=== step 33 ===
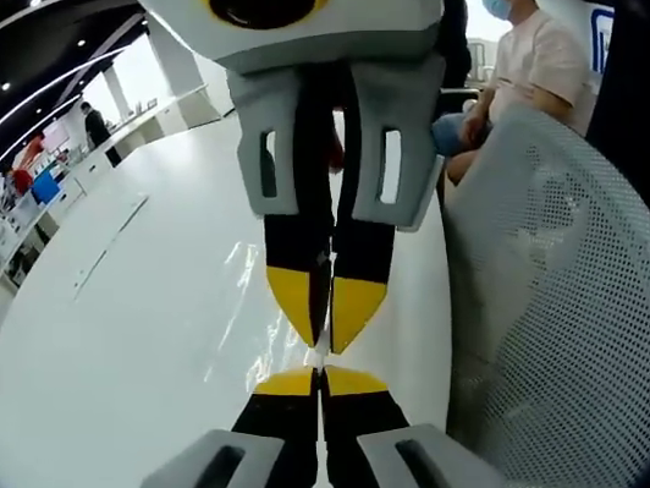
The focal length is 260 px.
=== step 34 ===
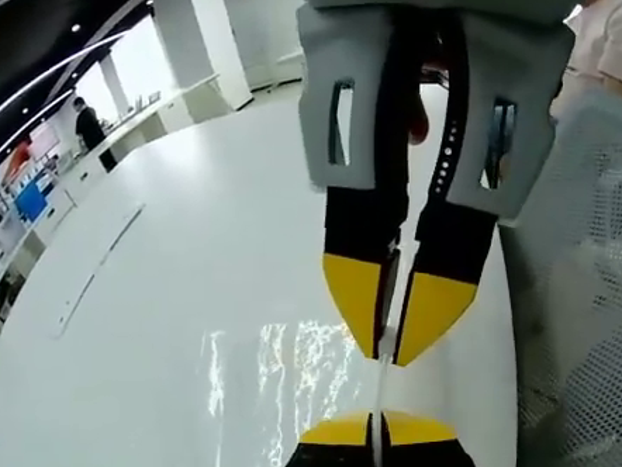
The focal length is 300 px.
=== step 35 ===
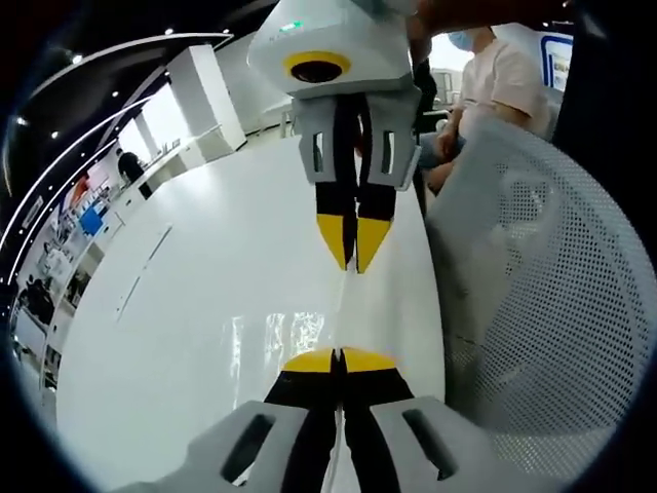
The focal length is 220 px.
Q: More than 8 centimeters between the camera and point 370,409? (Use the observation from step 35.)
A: no
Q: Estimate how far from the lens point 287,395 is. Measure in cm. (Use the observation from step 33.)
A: About 8.1 centimeters from the camera.
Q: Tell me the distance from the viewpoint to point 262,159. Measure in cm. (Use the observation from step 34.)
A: 48.1 centimeters, roughly.
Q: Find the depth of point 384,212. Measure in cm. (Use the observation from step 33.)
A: 8.8 centimeters from the camera.
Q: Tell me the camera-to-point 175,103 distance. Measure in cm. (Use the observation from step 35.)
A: 303.6 centimeters from the camera.
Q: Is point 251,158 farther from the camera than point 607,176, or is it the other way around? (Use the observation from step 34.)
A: That would be point 251,158.
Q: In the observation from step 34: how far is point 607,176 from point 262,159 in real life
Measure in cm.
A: That's roughly 45.8 centimeters.
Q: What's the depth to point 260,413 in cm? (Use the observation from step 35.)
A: Looks like 4.9 centimeters.
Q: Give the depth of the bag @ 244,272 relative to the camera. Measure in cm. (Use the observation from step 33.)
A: It's roughly 27.8 centimeters from the lens.
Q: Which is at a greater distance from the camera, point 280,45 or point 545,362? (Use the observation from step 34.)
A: Point 280,45 is deeper.
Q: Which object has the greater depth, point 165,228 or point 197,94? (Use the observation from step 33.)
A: Point 197,94 is farther.
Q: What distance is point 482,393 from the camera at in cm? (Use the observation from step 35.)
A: 11.2 centimeters from the camera.
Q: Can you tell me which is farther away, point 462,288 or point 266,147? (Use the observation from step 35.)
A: Point 266,147 lies farther out.
